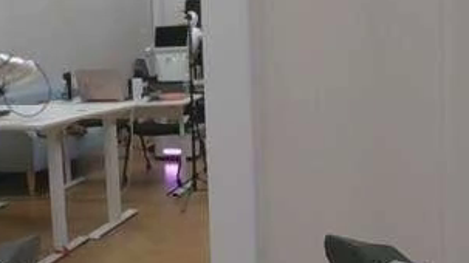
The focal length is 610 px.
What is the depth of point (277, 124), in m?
0.671
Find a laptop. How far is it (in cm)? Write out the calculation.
Location: (96, 84)
Opposite edges: (78, 85), (124, 85)
Apparent span = 124 - 78 = 46 px
True span ≈ 33.9 cm
Distance = focal length × true span / apparent span = 610 × 33.9 / 46 = 449.5 cm
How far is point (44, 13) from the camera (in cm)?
559.4
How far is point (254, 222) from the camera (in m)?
0.681
